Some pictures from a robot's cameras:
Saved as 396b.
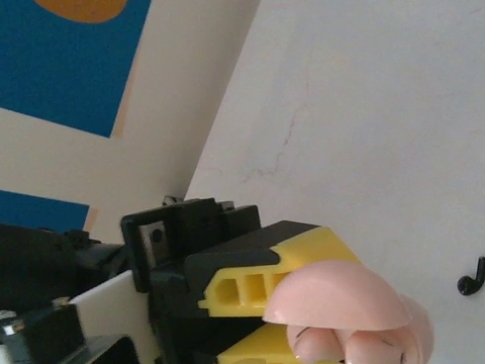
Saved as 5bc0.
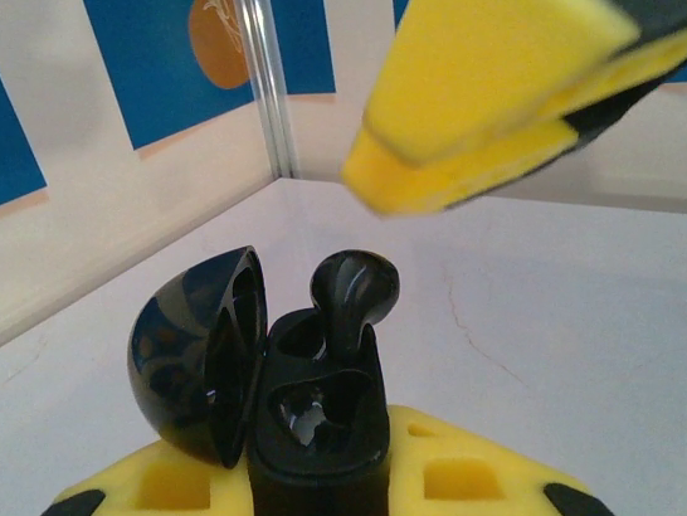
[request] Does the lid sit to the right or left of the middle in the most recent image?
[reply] left
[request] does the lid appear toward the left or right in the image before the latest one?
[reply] right
